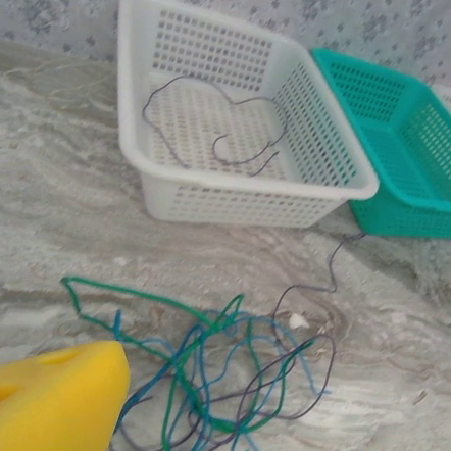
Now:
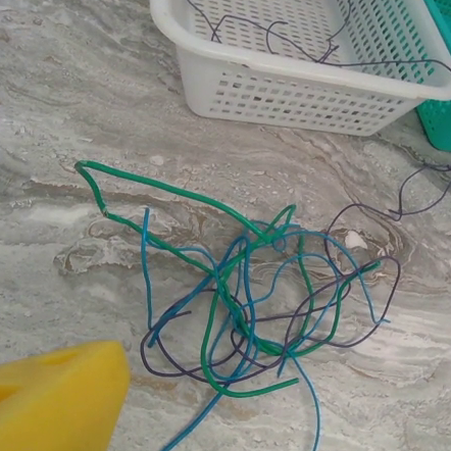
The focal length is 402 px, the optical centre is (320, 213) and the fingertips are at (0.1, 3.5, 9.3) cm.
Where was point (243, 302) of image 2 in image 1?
[199, 385]
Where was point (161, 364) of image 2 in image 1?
[124, 449]
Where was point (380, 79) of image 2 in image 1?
[310, 186]
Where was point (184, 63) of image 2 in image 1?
[145, 180]
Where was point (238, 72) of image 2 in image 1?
[191, 187]
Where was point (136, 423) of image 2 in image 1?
out of view
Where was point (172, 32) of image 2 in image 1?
[137, 161]
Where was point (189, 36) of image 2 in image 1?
[150, 163]
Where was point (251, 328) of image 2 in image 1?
[206, 408]
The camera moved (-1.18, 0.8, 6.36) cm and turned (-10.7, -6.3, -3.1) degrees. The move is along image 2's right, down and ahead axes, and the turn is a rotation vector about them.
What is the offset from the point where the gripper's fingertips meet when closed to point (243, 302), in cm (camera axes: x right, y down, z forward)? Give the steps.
Same point in image 1: (199, 385)
Lens distortion: small
Without the rotation = (199, 385) rotated by (10.7, 6.3, 3.1) degrees = (245, 294)
Parallax in y = 294 - 302 = -8 px, too small to triangulate
Depth by eye ≈ 28.8 cm
Right of the camera = (x - centre x) * depth / focal length = (243 - 320) * 28.8 / 402 = -5.5 cm
Down from the camera = (y - centre y) * depth / focal length = (302 - 213) * 28.8 / 402 = 6.4 cm
From the fingertips = (right, down, depth) - fingertips = (-5.5, 6.4, 28.8) - (0.1, 3.5, 9.3) = (-5.6, 2.9, 19.5) cm
Would the fingertips close on that exact spot? no
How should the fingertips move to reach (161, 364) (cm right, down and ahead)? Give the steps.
Same point in image 1: (124, 449)
Lens distortion: small, but the shift is too small to rely on once the turn is undone
Depth by eye ≈ 24.8 cm
Right of the camera = (x - centre x) * depth / focal length = (161 - 320) * 24.8 / 402 = -9.8 cm
Down from the camera = (y - centre y) * depth / focal length = (364 - 213) * 24.8 / 402 = 9.3 cm
From the fingertips = (right, down, depth) - fingertips = (-9.8, 9.3, 24.8) - (0.1, 3.5, 9.3) = (-9.9, 5.8, 15.5) cm
Would the fingertips close on that exact spot? no
